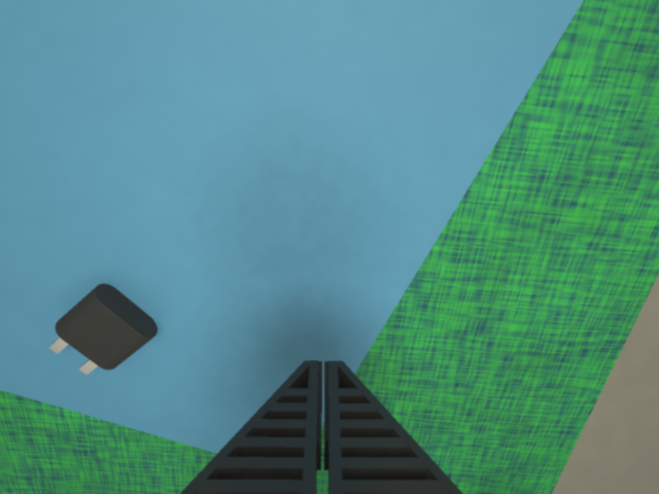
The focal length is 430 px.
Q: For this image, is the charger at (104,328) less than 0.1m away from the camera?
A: No.
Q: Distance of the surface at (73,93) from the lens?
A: 0.211m.
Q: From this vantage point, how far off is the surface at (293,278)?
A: 0.256m.
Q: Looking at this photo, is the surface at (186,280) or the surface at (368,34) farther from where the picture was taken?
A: The surface at (186,280).
